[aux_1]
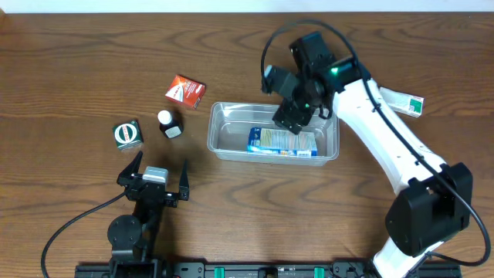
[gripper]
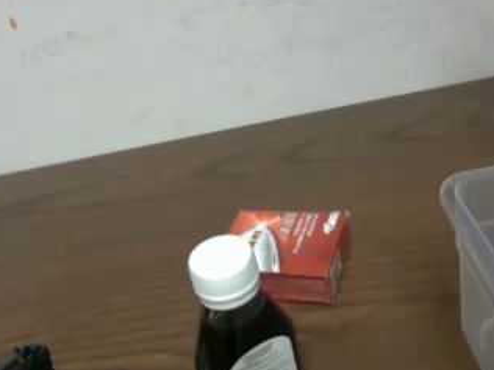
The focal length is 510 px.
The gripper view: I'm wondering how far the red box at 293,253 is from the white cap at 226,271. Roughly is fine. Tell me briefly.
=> Roughly 0.13 metres.
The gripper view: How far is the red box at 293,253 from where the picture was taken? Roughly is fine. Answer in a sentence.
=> It's 0.34 metres away.
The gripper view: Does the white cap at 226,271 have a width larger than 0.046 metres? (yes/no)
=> no
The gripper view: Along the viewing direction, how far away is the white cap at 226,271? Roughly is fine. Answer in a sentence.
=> I'd estimate 0.22 metres.
